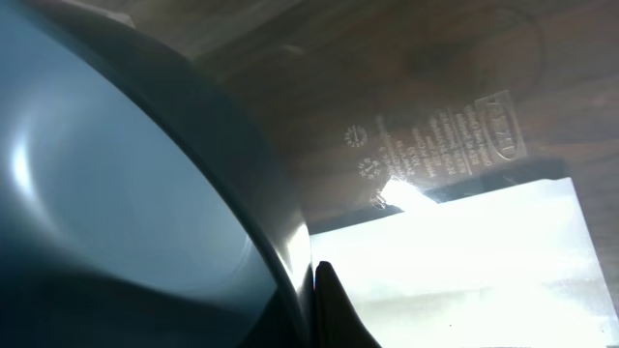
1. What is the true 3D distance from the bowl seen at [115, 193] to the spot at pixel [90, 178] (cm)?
1.2
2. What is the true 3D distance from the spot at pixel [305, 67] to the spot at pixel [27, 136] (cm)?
11.1
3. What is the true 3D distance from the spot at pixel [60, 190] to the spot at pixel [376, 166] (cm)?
13.2
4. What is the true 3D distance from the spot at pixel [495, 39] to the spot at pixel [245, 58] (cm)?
9.7
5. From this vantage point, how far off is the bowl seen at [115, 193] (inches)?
4.9
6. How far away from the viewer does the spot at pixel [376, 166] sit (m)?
0.136
